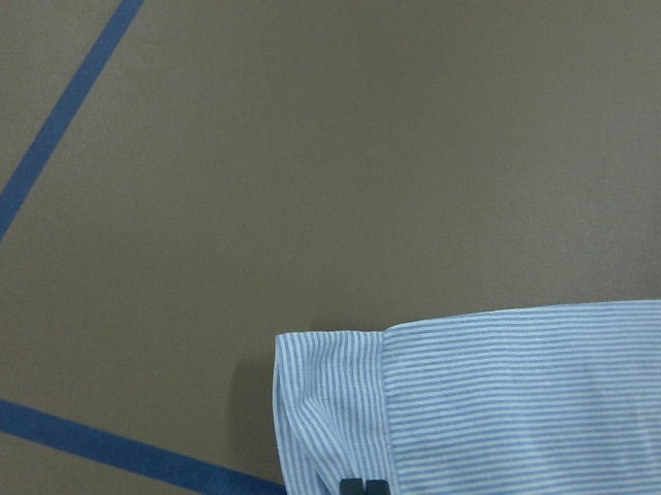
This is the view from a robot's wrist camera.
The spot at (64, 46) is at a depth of 22.6 cm.
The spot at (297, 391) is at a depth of 17.6 cm.
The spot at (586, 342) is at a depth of 20.4 cm.
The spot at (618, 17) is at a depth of 28.0 cm.
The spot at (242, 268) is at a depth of 19.9 cm.
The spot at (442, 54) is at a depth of 25.3 cm.
